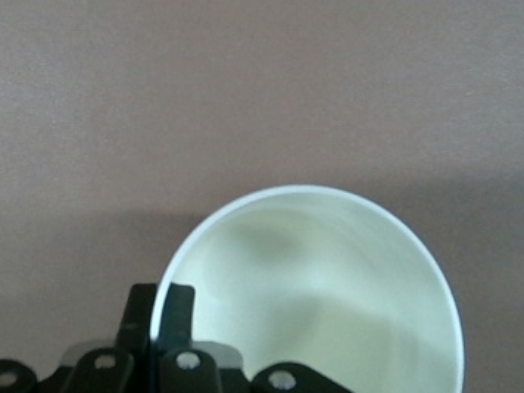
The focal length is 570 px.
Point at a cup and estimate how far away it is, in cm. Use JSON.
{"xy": [306, 275], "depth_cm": 20.4}
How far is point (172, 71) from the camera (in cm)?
22.9
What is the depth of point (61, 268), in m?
0.226
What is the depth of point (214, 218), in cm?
15.3
